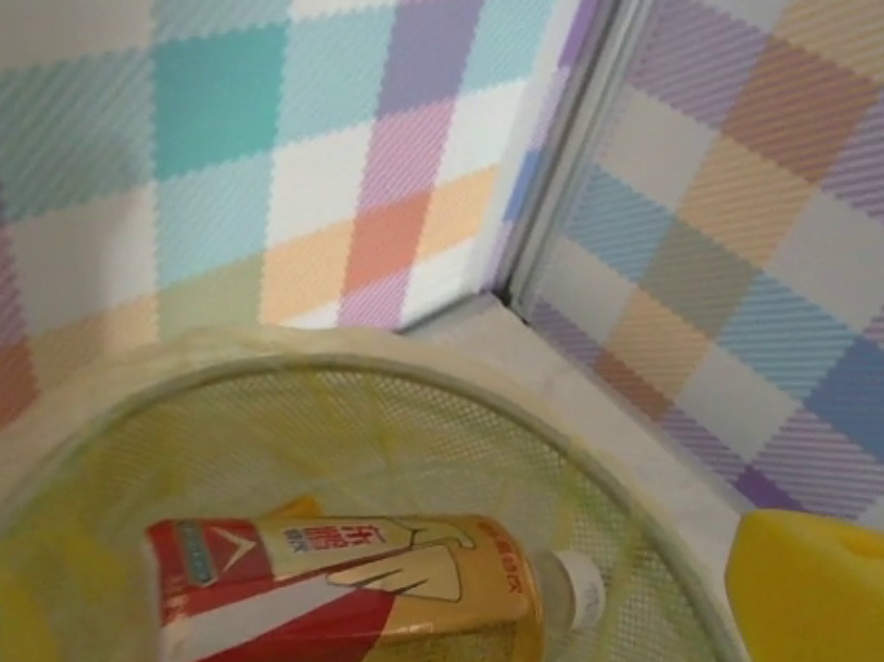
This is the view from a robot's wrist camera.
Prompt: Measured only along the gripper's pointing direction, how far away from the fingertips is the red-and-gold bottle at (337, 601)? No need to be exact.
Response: 10 centimeters

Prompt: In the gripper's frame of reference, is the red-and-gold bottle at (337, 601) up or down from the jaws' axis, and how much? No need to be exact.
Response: down: 13 centimeters

